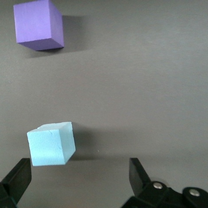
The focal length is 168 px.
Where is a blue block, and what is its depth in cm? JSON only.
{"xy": [52, 143], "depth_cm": 27.1}
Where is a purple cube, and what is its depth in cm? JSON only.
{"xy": [38, 25], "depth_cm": 25.9}
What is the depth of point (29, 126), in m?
0.35
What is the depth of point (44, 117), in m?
0.34
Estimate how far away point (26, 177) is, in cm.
14.2
